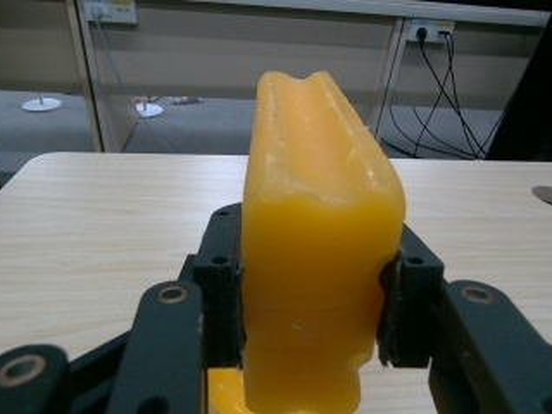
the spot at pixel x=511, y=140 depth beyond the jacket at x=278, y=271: Not in frame
orange block (x, y): x=316, y=250
depth order the spot at pixel x=52, y=382 vs the spot at pixel x=370, y=18 - farther: The spot at pixel x=370, y=18
